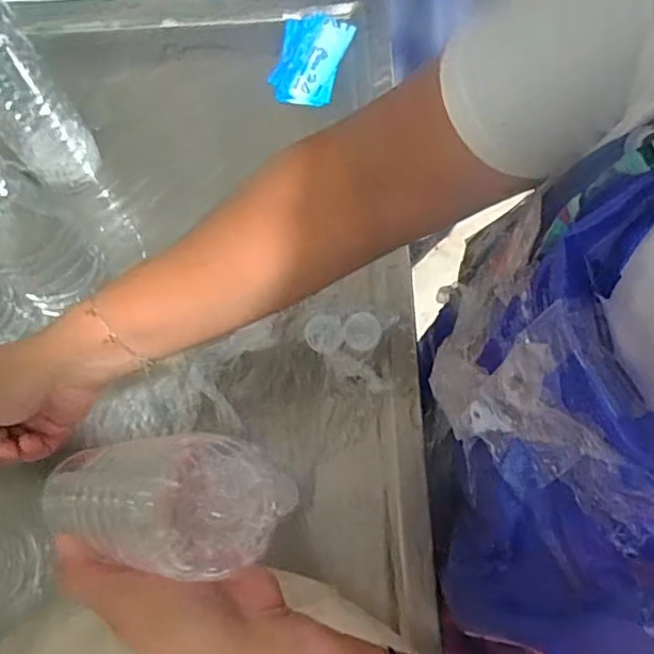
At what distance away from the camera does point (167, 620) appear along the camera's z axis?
0.868 ft

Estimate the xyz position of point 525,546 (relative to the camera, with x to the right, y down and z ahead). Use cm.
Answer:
(8.9, 9.9, 25.2)

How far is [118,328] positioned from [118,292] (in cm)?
2.2

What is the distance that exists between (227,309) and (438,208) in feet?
0.468

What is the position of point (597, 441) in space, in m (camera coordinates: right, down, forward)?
(0.090, 0.039, 0.189)

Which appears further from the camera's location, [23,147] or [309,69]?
[309,69]

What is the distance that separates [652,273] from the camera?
205 millimetres

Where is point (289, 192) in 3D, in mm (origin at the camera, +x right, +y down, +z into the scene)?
(-20, -76, 351)

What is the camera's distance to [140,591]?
0.272 m

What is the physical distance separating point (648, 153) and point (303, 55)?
1.606 ft

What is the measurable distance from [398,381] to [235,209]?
194 millimetres

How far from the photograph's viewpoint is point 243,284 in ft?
1.215

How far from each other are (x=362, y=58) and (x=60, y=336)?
411 mm

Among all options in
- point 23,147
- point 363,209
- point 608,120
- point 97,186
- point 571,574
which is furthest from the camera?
point 97,186

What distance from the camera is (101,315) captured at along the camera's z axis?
0.379 m

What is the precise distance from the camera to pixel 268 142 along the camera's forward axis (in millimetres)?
595

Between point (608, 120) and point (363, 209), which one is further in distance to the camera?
point (363, 209)

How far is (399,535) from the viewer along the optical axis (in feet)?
1.434

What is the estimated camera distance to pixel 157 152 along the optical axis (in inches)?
23.53

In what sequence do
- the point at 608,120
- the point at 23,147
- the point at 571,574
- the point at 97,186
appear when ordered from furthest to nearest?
1. the point at 97,186
2. the point at 23,147
3. the point at 608,120
4. the point at 571,574

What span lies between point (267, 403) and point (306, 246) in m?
0.172

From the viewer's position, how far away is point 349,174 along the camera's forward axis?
0.341m

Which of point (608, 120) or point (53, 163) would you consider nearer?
point (608, 120)
